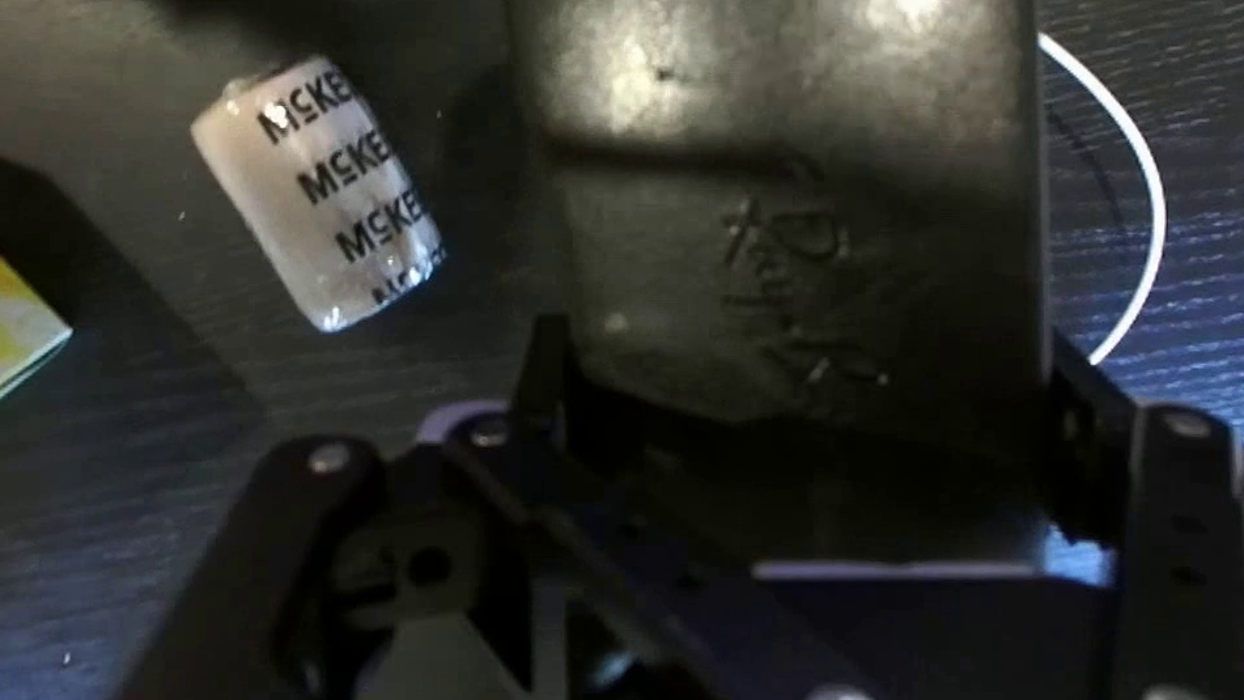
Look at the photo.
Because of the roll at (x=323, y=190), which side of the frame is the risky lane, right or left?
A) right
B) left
B
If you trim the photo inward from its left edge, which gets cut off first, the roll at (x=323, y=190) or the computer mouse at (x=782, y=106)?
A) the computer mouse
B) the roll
B
